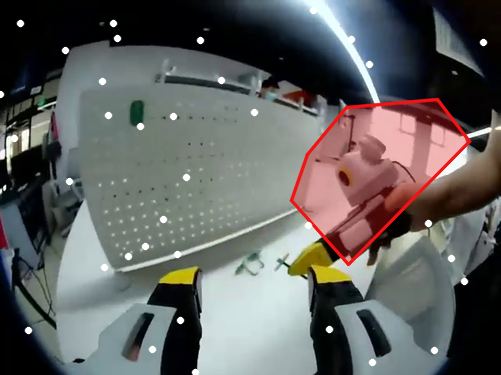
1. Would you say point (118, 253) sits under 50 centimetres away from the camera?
yes
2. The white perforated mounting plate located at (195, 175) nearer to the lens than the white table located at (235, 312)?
no
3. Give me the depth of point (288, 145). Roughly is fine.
about 49 centimetres
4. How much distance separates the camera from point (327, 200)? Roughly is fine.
about 79 centimetres
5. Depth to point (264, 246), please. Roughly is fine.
about 43 centimetres
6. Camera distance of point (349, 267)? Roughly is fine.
about 35 centimetres
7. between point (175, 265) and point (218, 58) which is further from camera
point (218, 58)
